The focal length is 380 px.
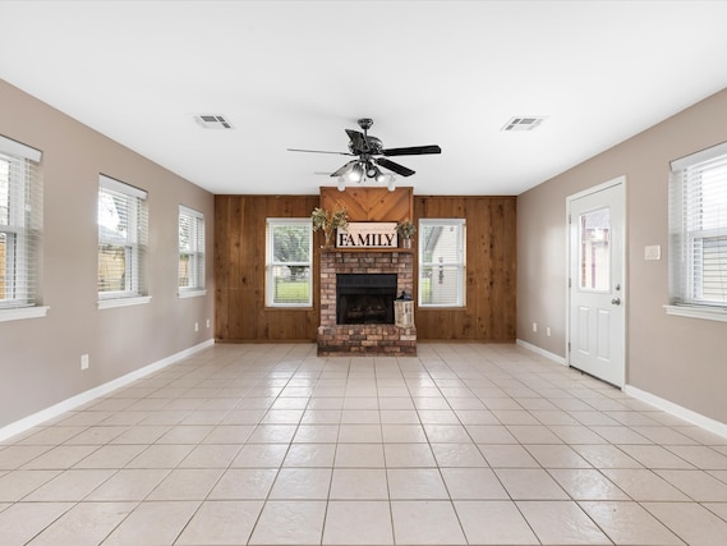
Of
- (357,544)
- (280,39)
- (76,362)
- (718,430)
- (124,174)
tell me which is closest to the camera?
(357,544)

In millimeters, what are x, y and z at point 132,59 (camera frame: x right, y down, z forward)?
(-1504, -1388, 2465)

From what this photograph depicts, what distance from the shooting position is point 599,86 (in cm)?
275

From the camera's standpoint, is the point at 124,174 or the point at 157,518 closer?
the point at 157,518

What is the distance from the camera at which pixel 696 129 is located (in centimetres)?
300

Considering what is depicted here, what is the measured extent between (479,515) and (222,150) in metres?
4.10

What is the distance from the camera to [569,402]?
356cm

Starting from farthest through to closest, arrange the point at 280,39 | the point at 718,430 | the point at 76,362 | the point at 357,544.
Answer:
the point at 76,362 > the point at 718,430 > the point at 280,39 > the point at 357,544

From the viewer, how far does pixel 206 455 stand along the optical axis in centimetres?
251

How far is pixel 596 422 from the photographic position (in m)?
3.07

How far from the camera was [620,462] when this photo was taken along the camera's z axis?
7.95 ft

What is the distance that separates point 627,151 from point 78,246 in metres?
5.36

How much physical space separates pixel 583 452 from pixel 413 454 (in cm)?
117

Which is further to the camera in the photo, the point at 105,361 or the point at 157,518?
the point at 105,361

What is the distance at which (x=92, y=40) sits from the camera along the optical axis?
2270mm

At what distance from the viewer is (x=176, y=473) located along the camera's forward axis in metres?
2.29

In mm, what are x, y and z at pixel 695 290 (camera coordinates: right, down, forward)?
(2810, 152, 3161)

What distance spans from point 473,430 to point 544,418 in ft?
2.33

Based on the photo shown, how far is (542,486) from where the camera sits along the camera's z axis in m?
2.15

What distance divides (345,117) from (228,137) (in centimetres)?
133

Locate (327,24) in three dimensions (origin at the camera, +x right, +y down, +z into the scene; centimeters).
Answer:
(-20, -140, 213)

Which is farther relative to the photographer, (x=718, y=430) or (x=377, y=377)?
(x=377, y=377)

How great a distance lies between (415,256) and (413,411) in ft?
11.8
